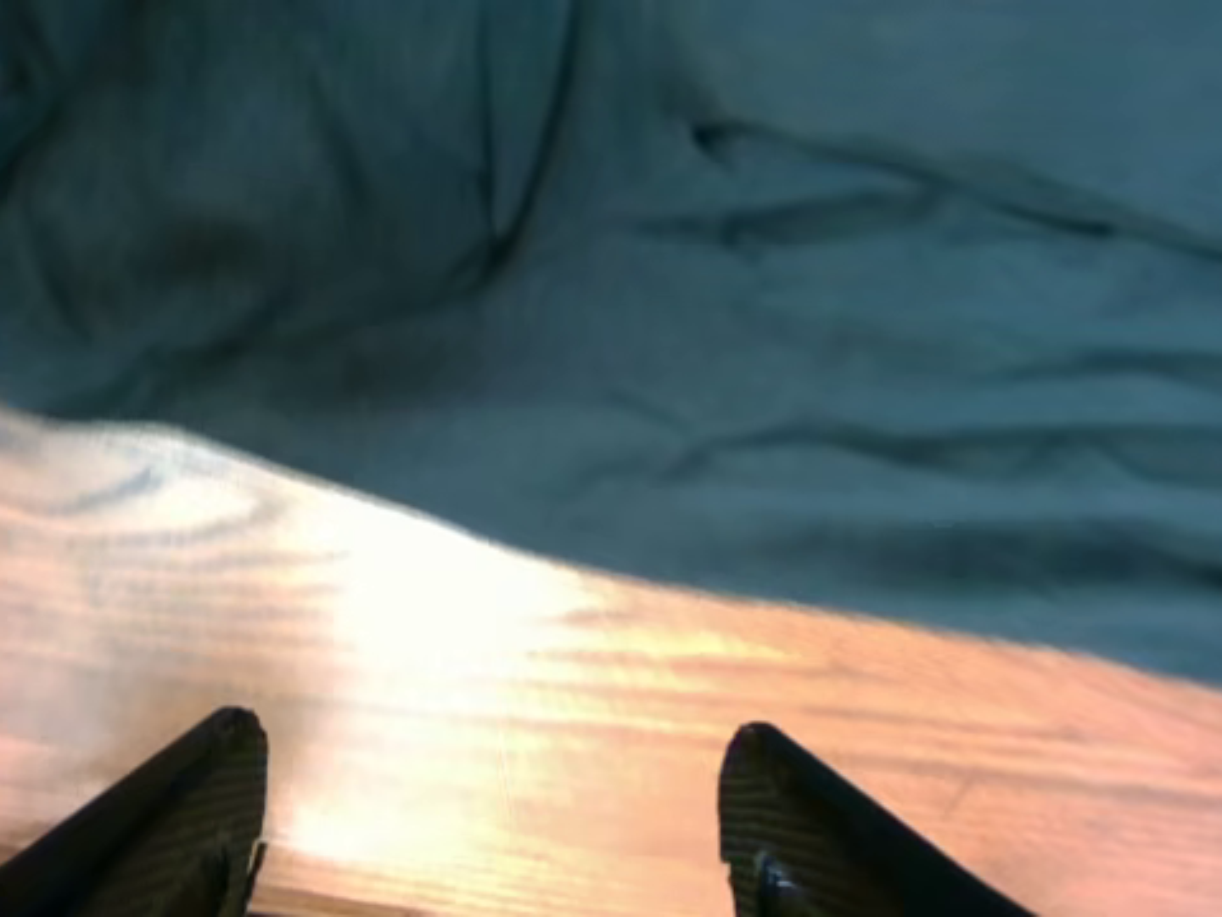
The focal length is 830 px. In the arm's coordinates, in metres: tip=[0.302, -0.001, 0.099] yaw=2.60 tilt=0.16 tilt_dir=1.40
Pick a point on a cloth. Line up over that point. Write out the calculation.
Cloth: pixel (782, 296)
Where the gripper would land: (468, 325)
Offset right in the picture ≈ 0.072 m
Offset up in the picture ≈ 0.007 m
Picture right, in the arm's axes = (cos(yaw), sin(yaw)) = (cos(2.60), sin(2.60)) = (-0.857, 0.516)
Picture up, in the arm's axes = (-sin(yaw), cos(yaw)) = (-0.516, -0.857)
Move = offset right × picture right + offset up × picture up = 0.072 × (-0.857, 0.516) + 0.007 × (-0.516, -0.857) = (-0.065, 0.031) m
Target = tip + move = (0.302, -0.001) + (-0.065, 0.031) = (0.237, 0.030) m
Distance to move = √((-0.065)² + 0.031²) = 0.072 m
Lined up to begin with (within 0.02 m)? 0.072 ≥ 0.02, so no
